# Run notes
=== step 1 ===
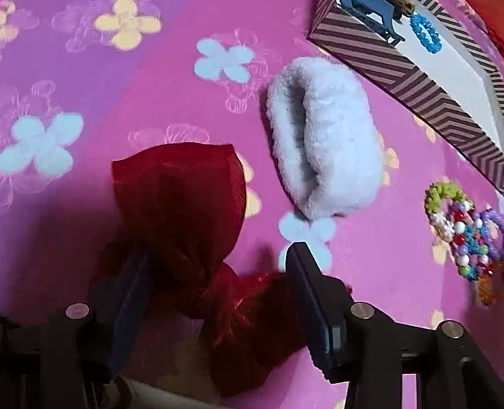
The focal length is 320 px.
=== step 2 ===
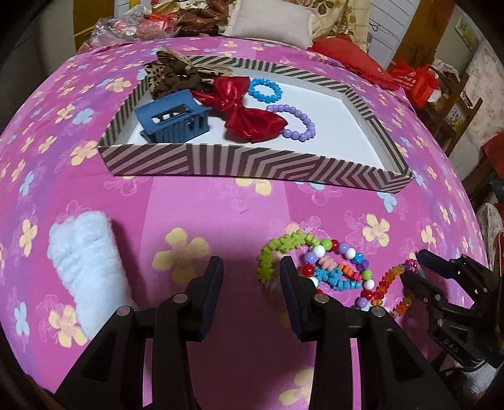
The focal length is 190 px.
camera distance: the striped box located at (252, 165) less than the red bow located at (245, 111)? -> yes
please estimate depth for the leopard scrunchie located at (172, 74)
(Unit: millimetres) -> 182mm
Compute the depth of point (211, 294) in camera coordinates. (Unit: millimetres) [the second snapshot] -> 85mm
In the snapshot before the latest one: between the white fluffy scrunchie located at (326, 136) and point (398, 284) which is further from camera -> point (398, 284)
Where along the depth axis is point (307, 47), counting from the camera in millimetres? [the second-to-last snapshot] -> 212mm
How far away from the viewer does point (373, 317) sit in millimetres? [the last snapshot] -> 61mm
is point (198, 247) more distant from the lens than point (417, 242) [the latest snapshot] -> no
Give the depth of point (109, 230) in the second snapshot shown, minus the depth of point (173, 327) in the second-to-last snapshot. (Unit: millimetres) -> -31mm
